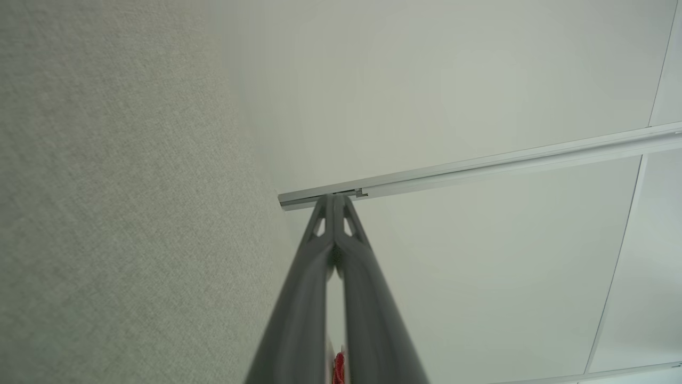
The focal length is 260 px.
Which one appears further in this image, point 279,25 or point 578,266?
point 578,266

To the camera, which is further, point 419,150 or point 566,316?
point 566,316

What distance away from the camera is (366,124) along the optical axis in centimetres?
68.2

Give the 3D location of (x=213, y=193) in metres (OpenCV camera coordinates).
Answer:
(-0.129, 0.010, 0.264)

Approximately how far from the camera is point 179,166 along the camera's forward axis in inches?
8.90

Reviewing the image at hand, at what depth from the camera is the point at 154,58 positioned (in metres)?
0.221

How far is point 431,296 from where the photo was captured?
3.034ft

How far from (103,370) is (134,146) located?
0.142 m

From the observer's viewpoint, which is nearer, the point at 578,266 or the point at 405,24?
the point at 405,24

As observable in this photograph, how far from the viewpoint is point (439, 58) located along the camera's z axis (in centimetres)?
60.6

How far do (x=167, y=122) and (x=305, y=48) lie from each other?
1.568ft

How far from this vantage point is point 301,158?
73.1cm

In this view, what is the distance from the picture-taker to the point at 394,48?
604 millimetres

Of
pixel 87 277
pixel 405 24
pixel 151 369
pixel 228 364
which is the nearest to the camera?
pixel 87 277

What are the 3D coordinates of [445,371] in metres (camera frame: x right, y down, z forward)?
(0.453, 0.814, 1.099)

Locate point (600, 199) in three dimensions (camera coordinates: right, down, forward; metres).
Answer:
(0.750, 0.047, 0.723)

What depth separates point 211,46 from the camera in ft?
1.080

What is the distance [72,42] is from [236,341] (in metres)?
0.273

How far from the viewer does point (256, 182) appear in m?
0.372

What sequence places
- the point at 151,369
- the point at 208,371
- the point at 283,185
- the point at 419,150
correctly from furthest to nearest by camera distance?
1. the point at 283,185
2. the point at 419,150
3. the point at 208,371
4. the point at 151,369

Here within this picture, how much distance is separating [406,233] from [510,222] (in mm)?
309

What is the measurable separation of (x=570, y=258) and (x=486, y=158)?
475 mm

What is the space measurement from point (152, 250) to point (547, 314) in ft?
4.015
